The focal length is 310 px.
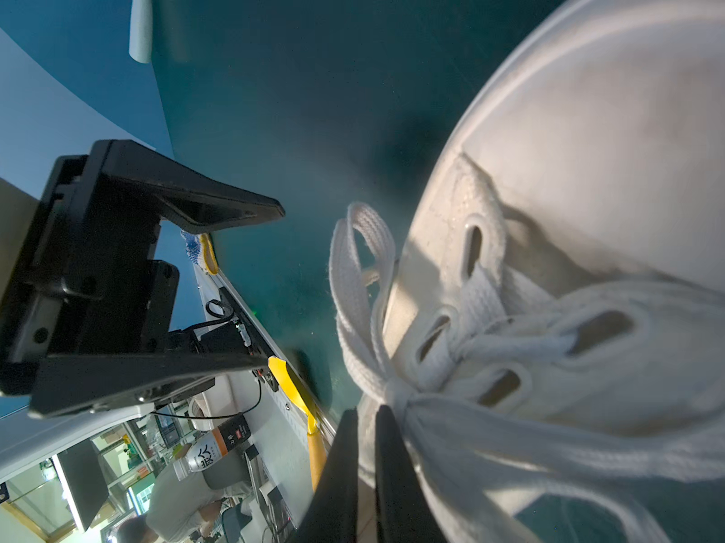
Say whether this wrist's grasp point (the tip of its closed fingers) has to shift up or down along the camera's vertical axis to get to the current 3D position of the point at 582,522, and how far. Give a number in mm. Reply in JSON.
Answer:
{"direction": "down", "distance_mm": 70}

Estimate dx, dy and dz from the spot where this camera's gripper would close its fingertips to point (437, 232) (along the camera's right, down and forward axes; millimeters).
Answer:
(27, -56, 6)

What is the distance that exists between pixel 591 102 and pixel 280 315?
35.9 cm

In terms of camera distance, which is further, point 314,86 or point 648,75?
point 314,86

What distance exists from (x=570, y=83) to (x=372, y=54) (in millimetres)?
116

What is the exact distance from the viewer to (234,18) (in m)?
0.231

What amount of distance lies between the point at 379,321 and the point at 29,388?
14.8cm

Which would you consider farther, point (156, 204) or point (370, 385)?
point (156, 204)

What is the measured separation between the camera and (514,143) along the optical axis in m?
0.073

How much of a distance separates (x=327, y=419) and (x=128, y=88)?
1.856 feet

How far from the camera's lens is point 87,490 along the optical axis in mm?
871

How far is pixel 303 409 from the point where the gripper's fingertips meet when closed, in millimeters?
329

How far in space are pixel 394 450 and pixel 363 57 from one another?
163mm

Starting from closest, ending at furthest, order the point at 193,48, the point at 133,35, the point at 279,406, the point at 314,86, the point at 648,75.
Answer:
the point at 648,75
the point at 314,86
the point at 193,48
the point at 133,35
the point at 279,406

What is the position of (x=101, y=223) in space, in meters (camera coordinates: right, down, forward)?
(-0.127, -0.022, 0.147)

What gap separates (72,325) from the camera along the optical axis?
0.145 metres

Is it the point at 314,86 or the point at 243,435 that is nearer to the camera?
the point at 314,86

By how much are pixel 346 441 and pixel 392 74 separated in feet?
0.478

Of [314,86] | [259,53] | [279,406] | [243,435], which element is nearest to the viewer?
[314,86]

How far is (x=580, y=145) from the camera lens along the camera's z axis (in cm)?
6.3

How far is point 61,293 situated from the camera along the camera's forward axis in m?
0.135

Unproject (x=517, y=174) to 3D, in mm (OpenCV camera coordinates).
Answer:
(39, -23, 76)

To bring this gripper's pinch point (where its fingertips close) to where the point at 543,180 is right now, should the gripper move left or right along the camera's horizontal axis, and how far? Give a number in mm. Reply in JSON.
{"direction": "right", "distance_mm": 44}

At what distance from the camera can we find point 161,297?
0.591ft

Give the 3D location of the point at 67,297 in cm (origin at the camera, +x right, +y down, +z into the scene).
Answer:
(-13.4, 1.1, 13.9)

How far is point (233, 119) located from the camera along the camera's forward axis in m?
0.295

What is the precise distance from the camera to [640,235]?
64 millimetres
